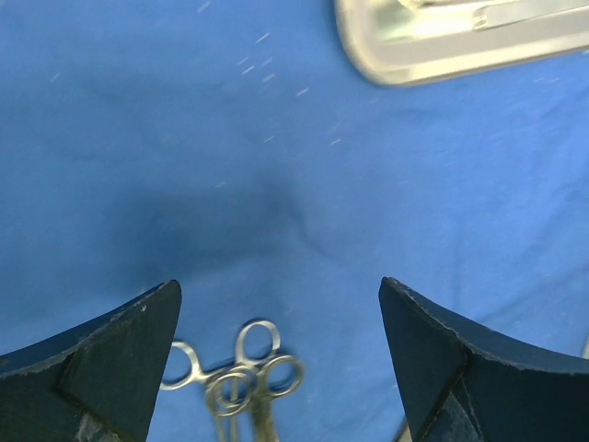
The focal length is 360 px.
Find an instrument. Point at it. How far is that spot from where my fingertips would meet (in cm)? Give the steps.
Where the fingertips would meet: pixel (280, 283), depth: about 14.8 cm
Instrument: pixel (252, 395), depth: about 21.0 cm
Ahead = object depth - fingertip depth = 21.0 - 14.8 = 6.2 cm
Right of the fingertips: about -2.0 cm
Down from the fingertips: about 7.6 cm
Total distance = sqrt(ahead^2 + right^2 + down^2) = sqrt(6.2^2 + (-2.0)^2 + 7.6^2) = 10.0 cm
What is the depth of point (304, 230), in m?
0.196
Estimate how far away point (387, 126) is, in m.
0.196
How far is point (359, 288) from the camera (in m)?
0.220
